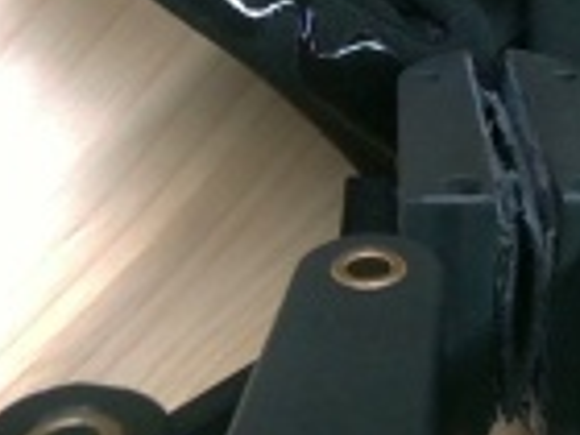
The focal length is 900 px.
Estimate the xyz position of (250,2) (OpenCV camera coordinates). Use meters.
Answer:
(-0.005, -0.028, 0.117)

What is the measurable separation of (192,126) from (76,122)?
17mm

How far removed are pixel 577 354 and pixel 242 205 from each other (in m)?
0.066

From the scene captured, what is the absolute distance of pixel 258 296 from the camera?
5.28 inches

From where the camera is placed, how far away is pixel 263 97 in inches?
5.63

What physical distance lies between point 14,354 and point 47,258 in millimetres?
13

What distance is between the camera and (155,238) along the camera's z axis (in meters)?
0.135

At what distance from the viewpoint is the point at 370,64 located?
119 mm

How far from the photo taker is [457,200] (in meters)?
0.081

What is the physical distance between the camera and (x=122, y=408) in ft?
0.219

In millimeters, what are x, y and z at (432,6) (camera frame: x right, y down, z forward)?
(21, -31, 127)

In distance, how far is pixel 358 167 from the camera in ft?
0.454

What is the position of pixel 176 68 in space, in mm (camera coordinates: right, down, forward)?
(-17, -24, 143)

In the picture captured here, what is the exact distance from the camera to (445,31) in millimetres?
126

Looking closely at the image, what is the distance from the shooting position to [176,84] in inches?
5.60

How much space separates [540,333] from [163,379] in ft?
0.203
